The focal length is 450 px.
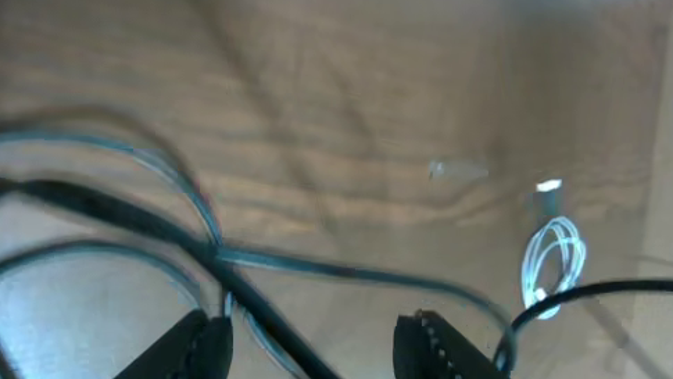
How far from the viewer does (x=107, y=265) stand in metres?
0.201

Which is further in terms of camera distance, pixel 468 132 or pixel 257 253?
pixel 468 132

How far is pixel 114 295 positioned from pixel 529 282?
0.413 metres

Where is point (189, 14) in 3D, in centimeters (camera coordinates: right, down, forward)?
(-7.1, -8.4, 21.1)

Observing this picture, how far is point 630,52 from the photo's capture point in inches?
23.39

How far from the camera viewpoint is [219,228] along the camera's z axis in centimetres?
23.7

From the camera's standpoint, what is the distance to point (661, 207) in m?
0.687

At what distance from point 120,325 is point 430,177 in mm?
236

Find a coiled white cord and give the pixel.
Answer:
[554,260]

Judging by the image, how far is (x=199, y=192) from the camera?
0.226m

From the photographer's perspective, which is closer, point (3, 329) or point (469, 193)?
point (3, 329)

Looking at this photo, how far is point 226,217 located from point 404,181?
0.143 metres

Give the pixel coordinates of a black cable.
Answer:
(285, 344)

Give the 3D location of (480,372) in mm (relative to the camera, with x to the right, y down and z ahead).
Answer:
(21, 27, 69)

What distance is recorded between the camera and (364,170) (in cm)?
30.2

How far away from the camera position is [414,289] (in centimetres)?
35.4

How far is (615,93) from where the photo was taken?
574 millimetres

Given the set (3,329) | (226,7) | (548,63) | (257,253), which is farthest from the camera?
(548,63)

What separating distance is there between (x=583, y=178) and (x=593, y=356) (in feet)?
0.868
